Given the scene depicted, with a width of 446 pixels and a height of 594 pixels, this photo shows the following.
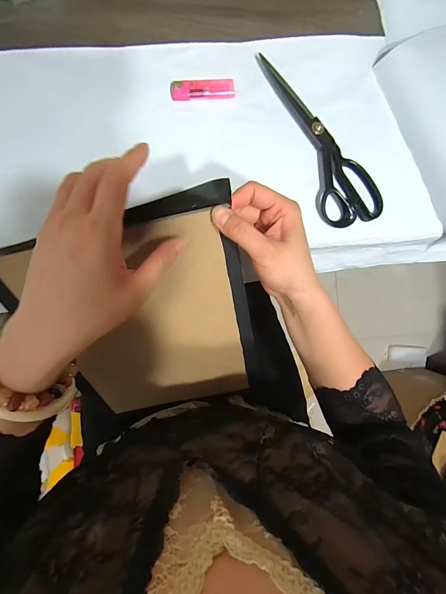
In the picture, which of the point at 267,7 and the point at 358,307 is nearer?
the point at 267,7

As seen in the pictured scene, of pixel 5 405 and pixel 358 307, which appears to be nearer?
pixel 5 405

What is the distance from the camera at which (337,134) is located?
42.5 centimetres

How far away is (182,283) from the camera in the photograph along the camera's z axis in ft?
1.059

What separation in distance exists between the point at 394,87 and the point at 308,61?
120 mm

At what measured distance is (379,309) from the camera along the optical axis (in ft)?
3.784

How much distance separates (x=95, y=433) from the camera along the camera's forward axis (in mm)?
472

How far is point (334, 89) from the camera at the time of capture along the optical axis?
406 millimetres

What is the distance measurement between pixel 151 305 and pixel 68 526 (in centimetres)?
20.1

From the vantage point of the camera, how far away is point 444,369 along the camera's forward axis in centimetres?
123.6

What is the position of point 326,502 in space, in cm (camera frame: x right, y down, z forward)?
(7.8, 15.5, 22.3)

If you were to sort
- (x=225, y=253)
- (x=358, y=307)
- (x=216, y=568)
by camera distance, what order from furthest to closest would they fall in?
(x=358, y=307)
(x=225, y=253)
(x=216, y=568)

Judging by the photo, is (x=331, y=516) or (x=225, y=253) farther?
(x=225, y=253)

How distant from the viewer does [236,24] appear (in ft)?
1.293

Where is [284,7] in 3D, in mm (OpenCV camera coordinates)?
(82, -386, 392)

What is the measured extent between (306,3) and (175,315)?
0.448 metres

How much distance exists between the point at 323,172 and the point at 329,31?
0.638 ft

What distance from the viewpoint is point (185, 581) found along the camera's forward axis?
0.592 feet

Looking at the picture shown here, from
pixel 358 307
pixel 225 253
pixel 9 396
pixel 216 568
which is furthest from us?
pixel 358 307

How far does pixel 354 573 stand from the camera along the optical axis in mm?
181

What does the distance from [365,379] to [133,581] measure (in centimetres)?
27.9

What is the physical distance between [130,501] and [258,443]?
121 millimetres

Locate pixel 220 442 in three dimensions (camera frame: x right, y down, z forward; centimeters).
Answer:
(-0.3, 14.5, 29.3)
